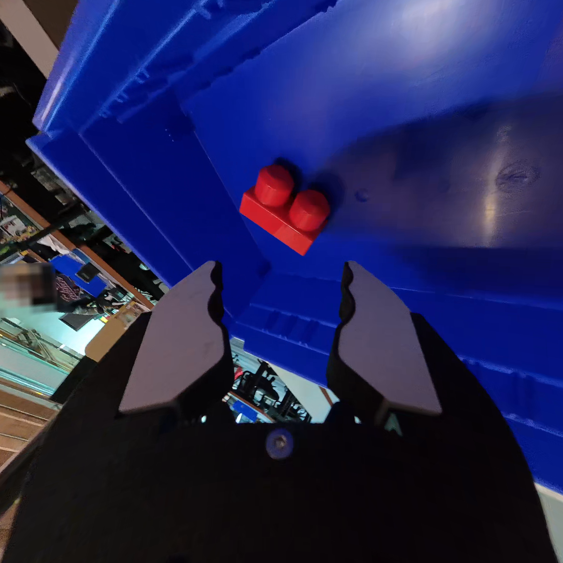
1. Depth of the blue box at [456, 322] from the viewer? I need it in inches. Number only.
6.6
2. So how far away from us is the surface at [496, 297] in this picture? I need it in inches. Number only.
6.5
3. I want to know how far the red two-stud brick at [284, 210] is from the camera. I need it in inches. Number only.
7.1
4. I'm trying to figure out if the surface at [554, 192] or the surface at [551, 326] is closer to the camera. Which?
surface at [554, 192]
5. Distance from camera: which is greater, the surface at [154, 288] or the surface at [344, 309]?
surface at [154, 288]
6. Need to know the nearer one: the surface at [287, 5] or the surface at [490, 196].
surface at [287, 5]
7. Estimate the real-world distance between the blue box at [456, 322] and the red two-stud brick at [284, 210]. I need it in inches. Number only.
5.9
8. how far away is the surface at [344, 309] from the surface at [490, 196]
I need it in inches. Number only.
4.1
